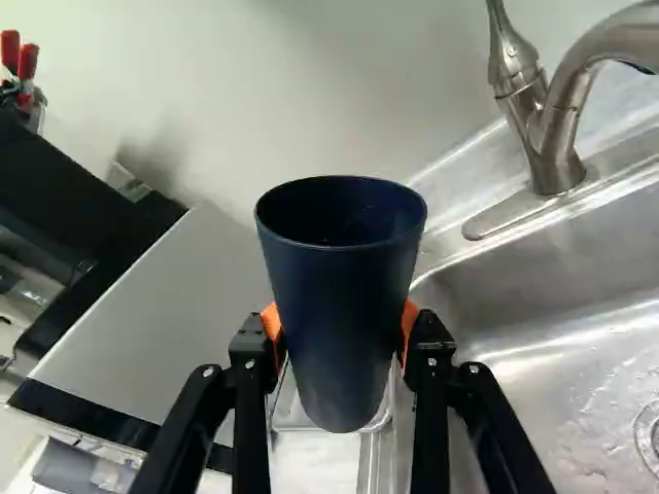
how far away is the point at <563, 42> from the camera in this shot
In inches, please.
About 12 in from the camera.
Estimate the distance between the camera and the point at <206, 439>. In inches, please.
I'd estimate 4 in.
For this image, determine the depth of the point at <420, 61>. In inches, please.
Looks like 13 in.
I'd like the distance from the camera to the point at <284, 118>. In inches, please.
I'd estimate 17 in.
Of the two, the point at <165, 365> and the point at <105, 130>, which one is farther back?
I think the point at <105, 130>.
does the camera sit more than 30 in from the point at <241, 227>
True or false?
False
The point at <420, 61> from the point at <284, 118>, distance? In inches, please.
Looks like 9 in.
